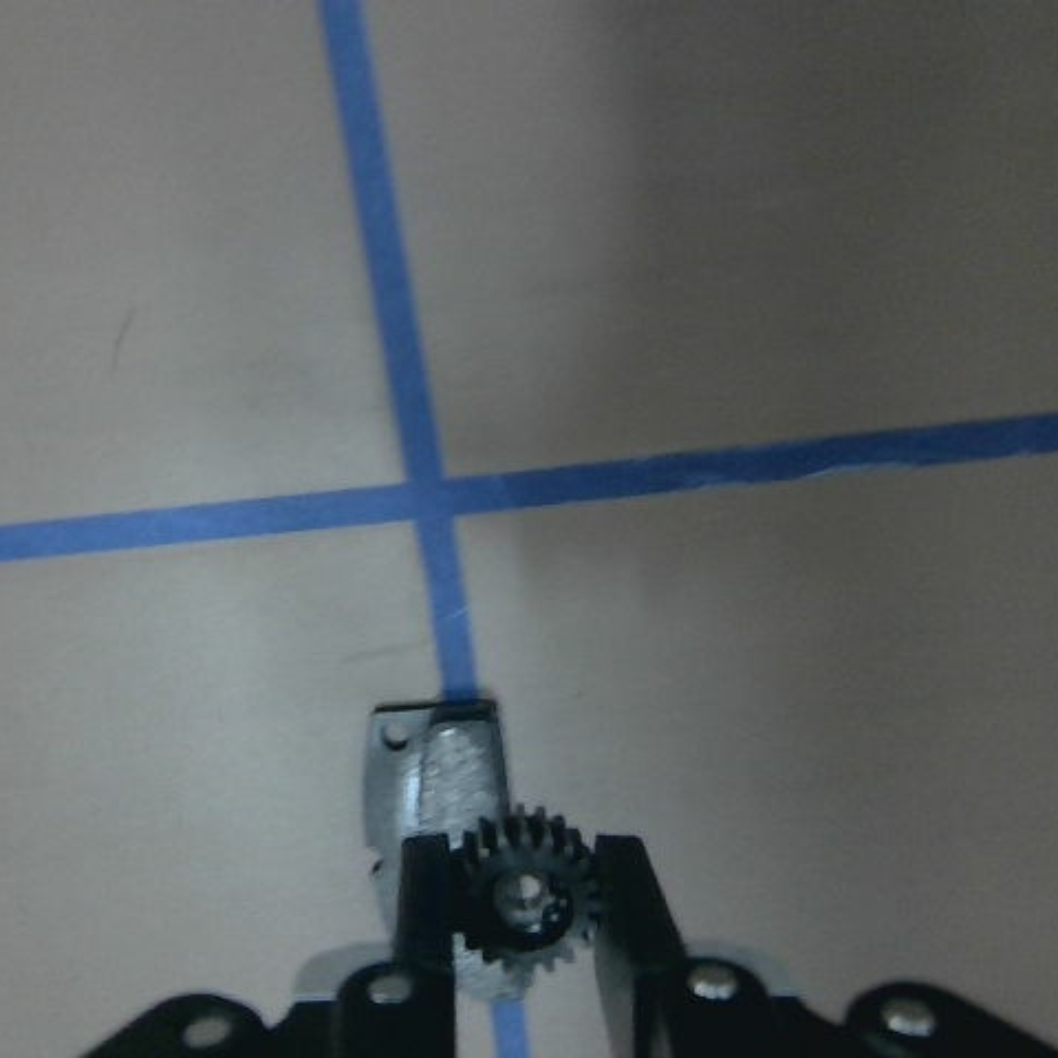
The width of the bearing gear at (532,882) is 1.8 centimeters.
